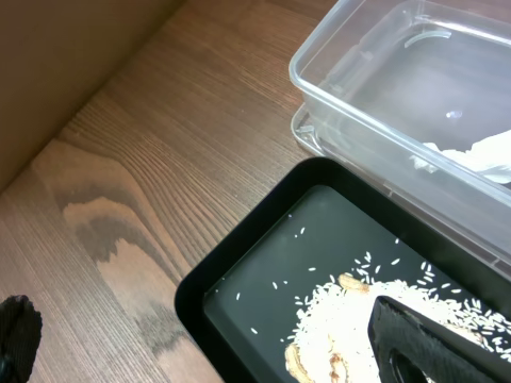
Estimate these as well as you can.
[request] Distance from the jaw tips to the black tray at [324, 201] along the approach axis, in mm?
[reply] 212 millimetres
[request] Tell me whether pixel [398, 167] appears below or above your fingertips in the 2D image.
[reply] Above
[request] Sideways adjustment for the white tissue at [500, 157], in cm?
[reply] Right: 21.6 centimetres
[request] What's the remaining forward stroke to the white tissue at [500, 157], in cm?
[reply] 16.5 centimetres
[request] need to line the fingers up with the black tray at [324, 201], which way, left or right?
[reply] Right
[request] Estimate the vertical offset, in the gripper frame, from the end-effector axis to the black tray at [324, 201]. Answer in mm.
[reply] Down: 76 millimetres
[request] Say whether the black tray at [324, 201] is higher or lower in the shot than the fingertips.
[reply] Higher
